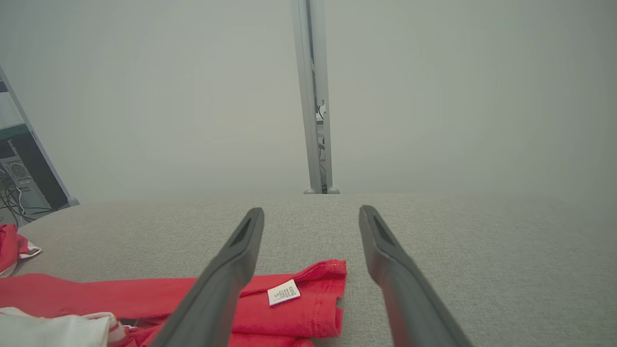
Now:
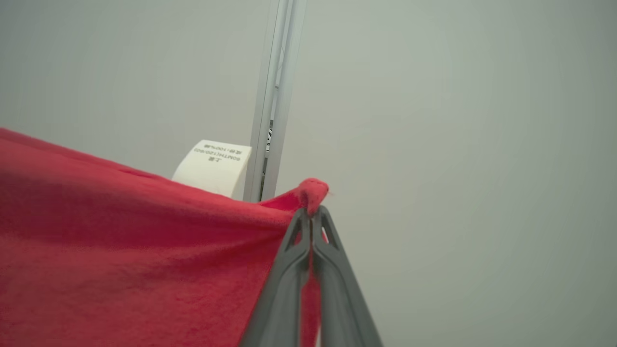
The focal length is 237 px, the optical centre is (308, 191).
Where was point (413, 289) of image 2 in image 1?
[457, 89]
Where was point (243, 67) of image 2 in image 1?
out of view
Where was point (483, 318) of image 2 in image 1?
[528, 98]
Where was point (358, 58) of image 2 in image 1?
out of view
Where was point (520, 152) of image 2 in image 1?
out of view
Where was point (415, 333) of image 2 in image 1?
[463, 131]
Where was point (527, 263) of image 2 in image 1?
[567, 28]
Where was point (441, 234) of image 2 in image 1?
[478, 22]
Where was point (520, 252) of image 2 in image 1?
[559, 18]
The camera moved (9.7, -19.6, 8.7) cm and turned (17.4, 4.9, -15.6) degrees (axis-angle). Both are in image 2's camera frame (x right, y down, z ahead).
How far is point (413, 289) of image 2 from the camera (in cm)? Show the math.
In image 1: (457, 89)
Lens distortion: small
Corrected for the turn = (457, 89) rotated by (-17.4, -4.9, 15.6) degrees = (434, 204)
Parallax in y = 204 - 289 = -85 px
Pixels from centre = 204 - 191 = 13 px
Depth = (focal length * move down - pixels from centre * move ahead) / parallax = (237 * (-19.6) - 13 * 8.7) / (-85) = (-4645.2 - 113.1) / (-85) = -4758.3 / (-85) = 56.0 cm
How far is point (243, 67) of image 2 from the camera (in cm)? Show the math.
In image 1: out of view, so can't triangulate
Depth ≈ 55.4 cm
